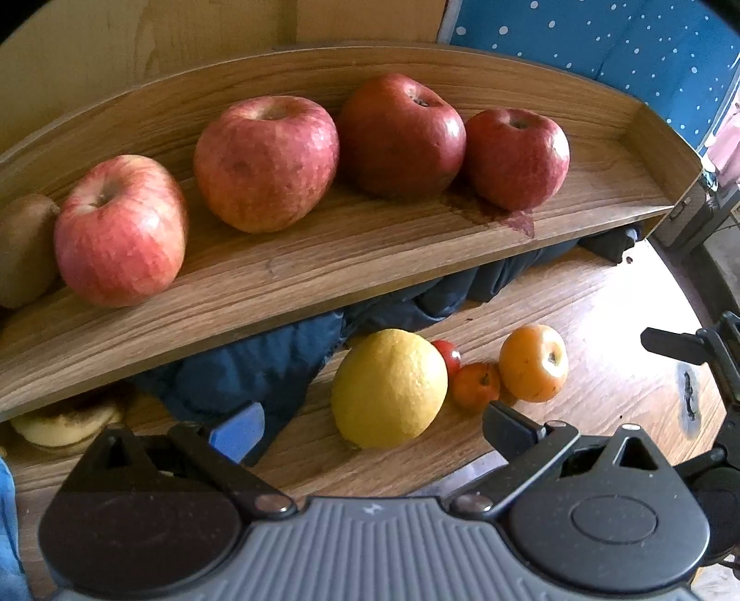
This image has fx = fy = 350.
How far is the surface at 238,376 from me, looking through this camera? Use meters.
0.155 metres
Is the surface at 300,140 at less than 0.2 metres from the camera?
yes
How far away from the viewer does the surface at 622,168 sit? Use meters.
0.260 metres
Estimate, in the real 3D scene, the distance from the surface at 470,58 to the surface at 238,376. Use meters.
0.232 metres
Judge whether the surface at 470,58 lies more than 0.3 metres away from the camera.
no
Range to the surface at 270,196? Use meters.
0.124 metres
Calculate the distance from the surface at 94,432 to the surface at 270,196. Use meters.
0.165 metres
